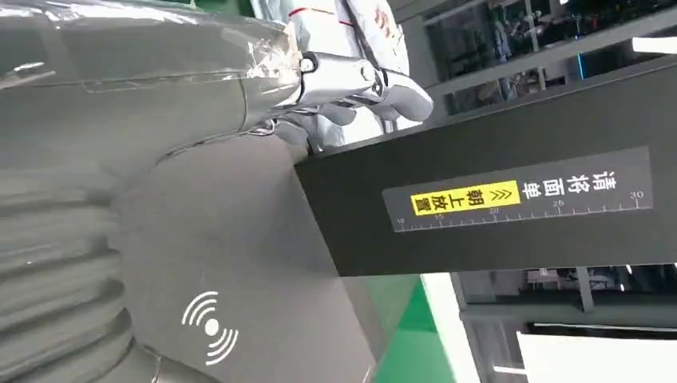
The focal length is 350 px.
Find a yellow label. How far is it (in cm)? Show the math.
Location: (492, 195)
Edges: (413, 205), (518, 191)
Span in pixels = sqrt((518 - 413)**2 + (205 - 191)**2) = 106 px
Physical span ~ 8.6 cm
Distance = focal length * physical span / span in pixels = 350 * 8.6 / 106 = 28.4 cm
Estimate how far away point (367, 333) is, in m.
0.433
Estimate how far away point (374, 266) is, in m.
0.362
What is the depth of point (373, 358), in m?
0.432
